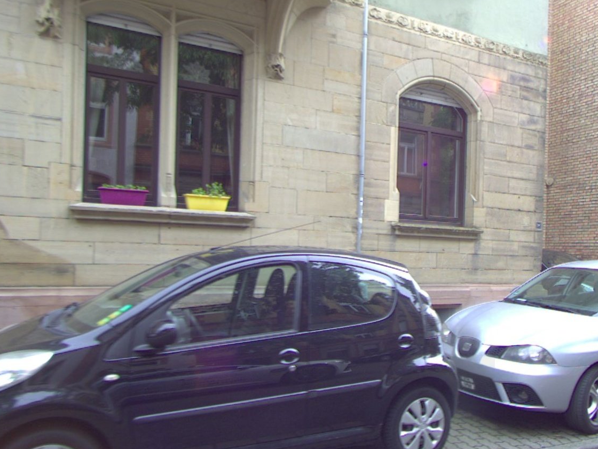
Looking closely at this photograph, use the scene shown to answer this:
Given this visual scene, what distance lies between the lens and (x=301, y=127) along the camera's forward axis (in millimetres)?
6684

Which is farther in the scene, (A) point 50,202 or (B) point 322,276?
(A) point 50,202

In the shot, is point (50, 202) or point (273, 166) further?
point (273, 166)

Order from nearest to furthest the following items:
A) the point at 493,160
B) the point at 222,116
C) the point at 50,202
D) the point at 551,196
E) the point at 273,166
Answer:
the point at 50,202
the point at 273,166
the point at 222,116
the point at 493,160
the point at 551,196

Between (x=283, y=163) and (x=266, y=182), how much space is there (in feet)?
1.06

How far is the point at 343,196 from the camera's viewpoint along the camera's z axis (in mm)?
6863

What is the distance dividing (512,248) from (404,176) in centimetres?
345

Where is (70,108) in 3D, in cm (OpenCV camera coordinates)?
(-235, -114, 567)

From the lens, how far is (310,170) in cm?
669

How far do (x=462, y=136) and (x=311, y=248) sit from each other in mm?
3297

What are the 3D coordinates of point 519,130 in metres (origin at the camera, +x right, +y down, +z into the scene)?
(3.61, -1.47, 8.49)

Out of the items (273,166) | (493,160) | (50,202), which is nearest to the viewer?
(50,202)

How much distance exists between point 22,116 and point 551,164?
1387cm

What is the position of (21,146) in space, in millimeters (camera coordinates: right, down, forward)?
(-2721, -725, 5391)

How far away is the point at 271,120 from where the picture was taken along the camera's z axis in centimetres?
652

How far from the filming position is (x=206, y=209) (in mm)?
6075

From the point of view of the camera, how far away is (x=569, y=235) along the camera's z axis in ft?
46.6

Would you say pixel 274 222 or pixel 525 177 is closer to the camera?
pixel 274 222

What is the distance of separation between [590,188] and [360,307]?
12.3 metres

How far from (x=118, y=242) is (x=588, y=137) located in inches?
507

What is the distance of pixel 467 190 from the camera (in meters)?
8.14

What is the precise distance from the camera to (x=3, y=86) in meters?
5.36

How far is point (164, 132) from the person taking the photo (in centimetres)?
604
